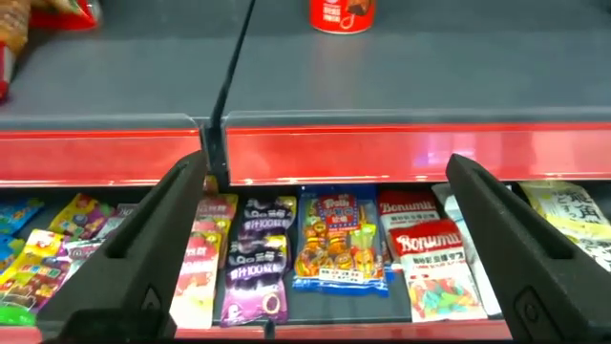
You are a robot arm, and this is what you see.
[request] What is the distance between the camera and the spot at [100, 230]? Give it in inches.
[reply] about 24.2 in
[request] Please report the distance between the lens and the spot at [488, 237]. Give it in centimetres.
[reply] about 10.0 cm
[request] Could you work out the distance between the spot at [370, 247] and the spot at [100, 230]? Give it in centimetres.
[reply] about 52.6 cm
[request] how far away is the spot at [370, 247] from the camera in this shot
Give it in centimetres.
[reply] about 56.7 cm
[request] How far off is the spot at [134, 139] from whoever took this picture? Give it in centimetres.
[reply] about 21.3 cm
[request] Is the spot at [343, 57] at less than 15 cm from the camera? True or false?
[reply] false
